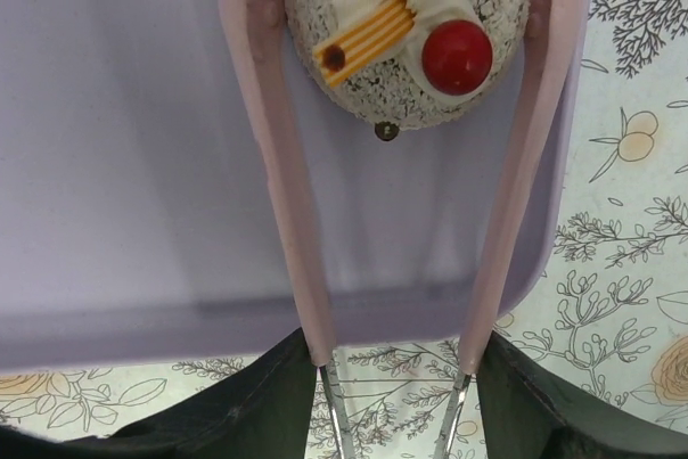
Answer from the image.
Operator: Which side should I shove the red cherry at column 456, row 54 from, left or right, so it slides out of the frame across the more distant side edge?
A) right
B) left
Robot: A
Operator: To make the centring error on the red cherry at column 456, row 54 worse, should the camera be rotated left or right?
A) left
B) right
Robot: A
